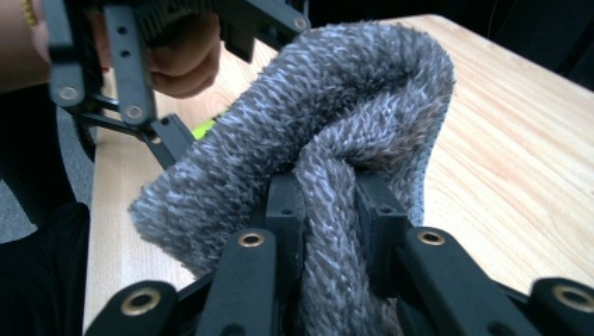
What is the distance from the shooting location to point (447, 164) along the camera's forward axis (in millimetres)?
296

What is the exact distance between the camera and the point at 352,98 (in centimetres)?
8.6

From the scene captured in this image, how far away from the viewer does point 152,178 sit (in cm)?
27.0

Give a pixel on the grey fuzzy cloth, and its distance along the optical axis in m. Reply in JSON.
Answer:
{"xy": [336, 119], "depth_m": 0.087}

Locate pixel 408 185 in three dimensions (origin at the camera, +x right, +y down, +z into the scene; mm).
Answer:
(36, 5, 96)

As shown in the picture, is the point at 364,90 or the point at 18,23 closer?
the point at 364,90

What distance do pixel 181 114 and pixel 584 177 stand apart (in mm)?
412

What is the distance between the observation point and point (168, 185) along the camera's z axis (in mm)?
77

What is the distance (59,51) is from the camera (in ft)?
0.335

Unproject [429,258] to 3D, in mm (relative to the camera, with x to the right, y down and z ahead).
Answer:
(27, 18, 61)

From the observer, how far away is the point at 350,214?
0.077m

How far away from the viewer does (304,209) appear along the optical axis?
78 millimetres

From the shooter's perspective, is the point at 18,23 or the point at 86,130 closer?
the point at 18,23

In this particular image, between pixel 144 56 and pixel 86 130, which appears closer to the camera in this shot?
pixel 144 56

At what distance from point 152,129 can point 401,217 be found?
0.091 m

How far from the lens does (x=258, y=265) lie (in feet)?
0.193

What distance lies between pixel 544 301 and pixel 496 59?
525 millimetres

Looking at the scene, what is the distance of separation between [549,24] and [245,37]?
1496mm
